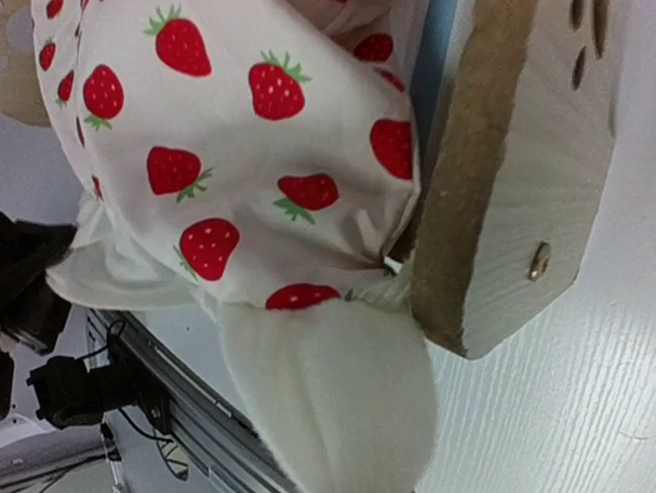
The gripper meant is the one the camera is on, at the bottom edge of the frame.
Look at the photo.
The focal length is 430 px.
- gripper line-up move for the footboard near <507, 154>: 3 centimetres right / 7 centimetres up
